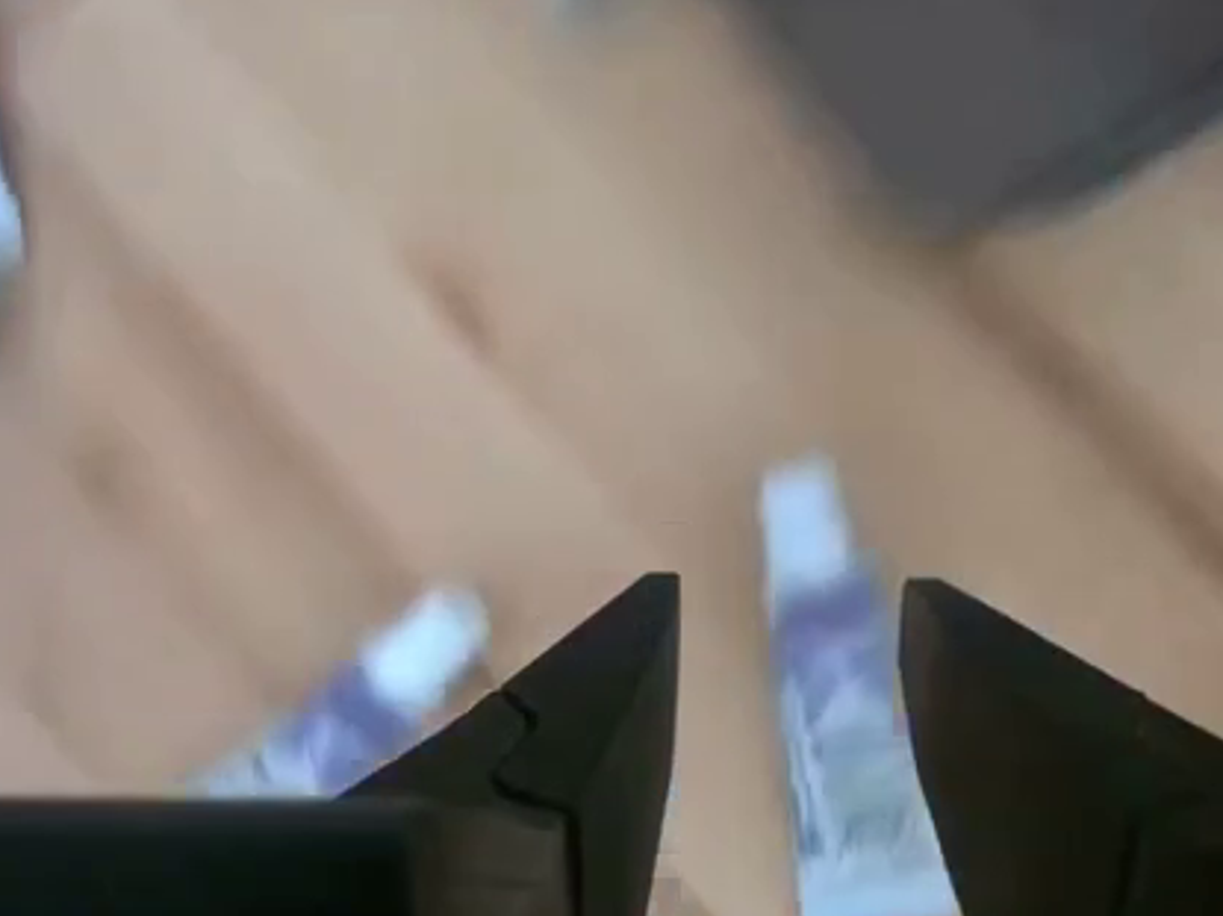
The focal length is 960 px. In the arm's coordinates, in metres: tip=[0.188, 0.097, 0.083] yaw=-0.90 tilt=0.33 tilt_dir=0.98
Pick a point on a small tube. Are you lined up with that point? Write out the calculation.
Small tube: pixel (867, 858)
Going straight down, the gripper lands at: (815, 522)
Offset right in the picture ≈ 0.011 m
Offset up in the picture ≈ -0.071 m
Picture right, in the arm's axes = (cos(yaw), sin(yaw)) = (cos(-0.90), sin(-0.90)) = (0.622, -0.783)
Picture up, in the arm's axes = (-sin(yaw), cos(yaw)) = (0.783, 0.622)
Move = offset right * picture right + offset up * picture up = 0.011 * (0.622, -0.783) + (-0.071) * (0.783, 0.622) = (-0.049, -0.053) m
New position = tip + move = (0.188, 0.097) + (-0.049, -0.053) = (0.139, 0.044) m
Length of the move = sqrt((-0.049)^2 + (-0.053)^2) = 0.072 m
Lined up (within 0.02 m)? 0.072 >= 0.02, so no
